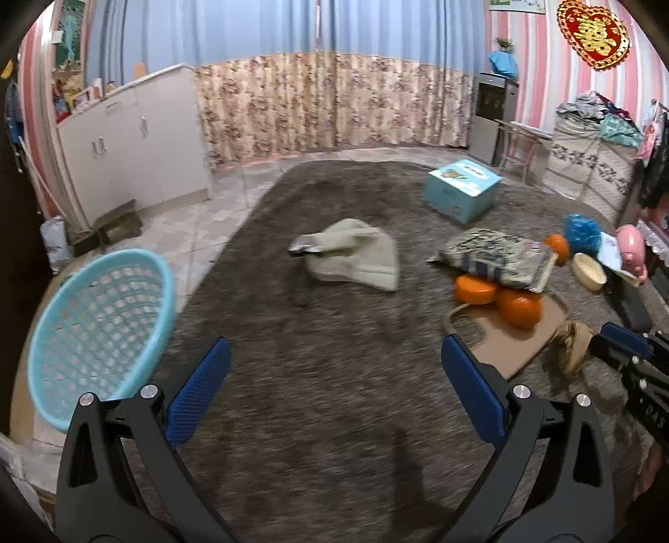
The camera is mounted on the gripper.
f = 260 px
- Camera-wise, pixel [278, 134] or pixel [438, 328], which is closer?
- pixel [438, 328]
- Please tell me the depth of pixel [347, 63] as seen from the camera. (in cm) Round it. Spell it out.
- one hundred seventy-two centimetres
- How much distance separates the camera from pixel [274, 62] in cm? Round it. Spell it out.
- one hundred fifty-five centimetres
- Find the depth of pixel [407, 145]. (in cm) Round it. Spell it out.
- two hundred forty-four centimetres
